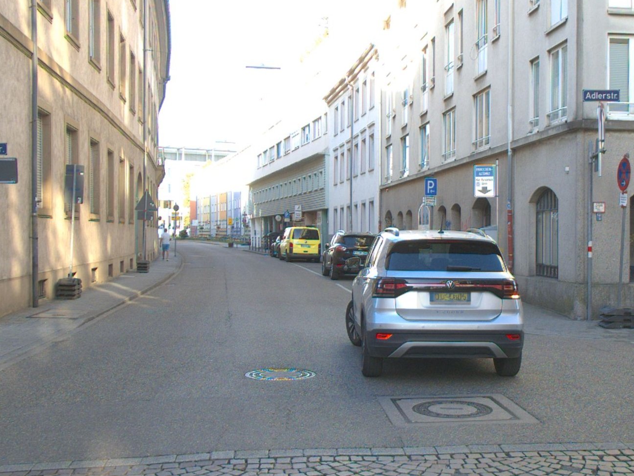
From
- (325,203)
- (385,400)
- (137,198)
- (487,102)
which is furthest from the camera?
(325,203)

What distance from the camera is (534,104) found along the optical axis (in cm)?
1756

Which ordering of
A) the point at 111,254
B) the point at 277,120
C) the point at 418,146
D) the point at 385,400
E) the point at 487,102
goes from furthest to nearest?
the point at 277,120 → the point at 418,146 → the point at 111,254 → the point at 487,102 → the point at 385,400

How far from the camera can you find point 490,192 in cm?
1906

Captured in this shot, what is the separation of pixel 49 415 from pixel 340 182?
136ft

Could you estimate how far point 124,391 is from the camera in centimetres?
812

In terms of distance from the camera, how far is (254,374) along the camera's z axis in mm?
8844

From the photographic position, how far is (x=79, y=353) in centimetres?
1098

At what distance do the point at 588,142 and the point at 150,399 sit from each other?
1044 centimetres

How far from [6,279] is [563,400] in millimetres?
11212

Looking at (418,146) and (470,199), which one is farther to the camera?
(418,146)

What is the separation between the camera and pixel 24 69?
16210 millimetres

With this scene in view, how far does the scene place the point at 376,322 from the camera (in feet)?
26.3

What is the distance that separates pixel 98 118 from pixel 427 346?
1821cm

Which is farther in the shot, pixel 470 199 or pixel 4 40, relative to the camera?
pixel 470 199

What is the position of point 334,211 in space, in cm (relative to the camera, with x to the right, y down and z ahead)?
(114, -159, 5006)

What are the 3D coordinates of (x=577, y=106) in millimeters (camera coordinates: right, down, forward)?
(5054, -2423, 14994)

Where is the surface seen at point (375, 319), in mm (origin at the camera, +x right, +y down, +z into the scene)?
(593, 782, 7971)

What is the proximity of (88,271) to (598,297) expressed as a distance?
13.9 metres

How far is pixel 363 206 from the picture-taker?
136 ft

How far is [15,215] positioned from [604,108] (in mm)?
11083

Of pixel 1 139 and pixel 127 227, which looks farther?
pixel 127 227

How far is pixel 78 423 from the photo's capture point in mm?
6832
